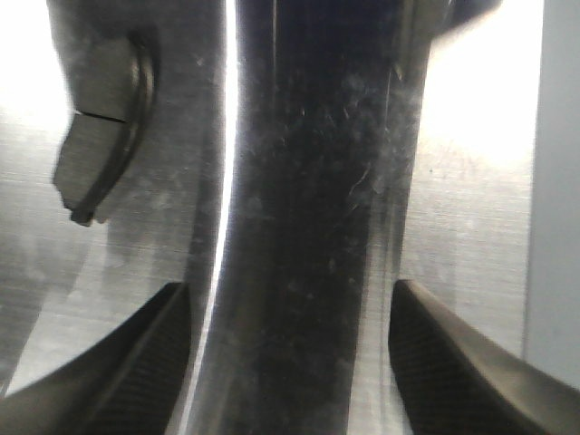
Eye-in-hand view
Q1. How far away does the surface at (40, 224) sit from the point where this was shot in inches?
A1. 10.6

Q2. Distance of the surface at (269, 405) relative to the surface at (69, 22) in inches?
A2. 10.0

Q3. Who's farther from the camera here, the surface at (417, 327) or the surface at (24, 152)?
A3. surface at (24, 152)

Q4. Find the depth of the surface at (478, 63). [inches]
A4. 9.2

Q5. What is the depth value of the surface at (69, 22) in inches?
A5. 10.9

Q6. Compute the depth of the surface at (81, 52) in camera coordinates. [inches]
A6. 10.8

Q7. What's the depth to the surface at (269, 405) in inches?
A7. 9.5

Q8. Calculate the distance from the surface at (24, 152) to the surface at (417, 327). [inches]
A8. 10.4

